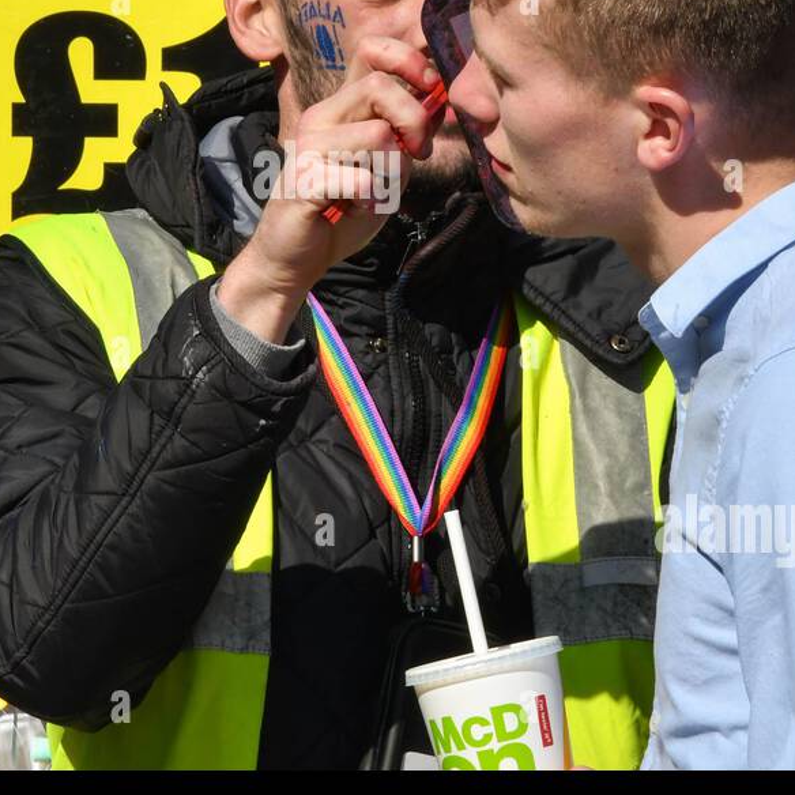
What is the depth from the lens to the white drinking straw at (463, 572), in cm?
201.4
